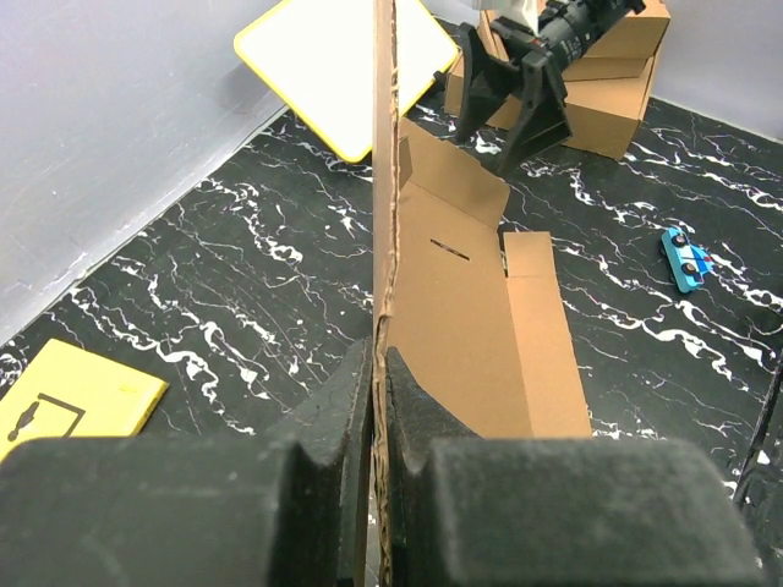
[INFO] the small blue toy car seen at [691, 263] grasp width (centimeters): 4.4
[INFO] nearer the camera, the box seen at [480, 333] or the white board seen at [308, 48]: box
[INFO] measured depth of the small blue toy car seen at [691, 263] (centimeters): 53.9
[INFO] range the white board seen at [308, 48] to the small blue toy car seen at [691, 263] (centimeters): 53.8
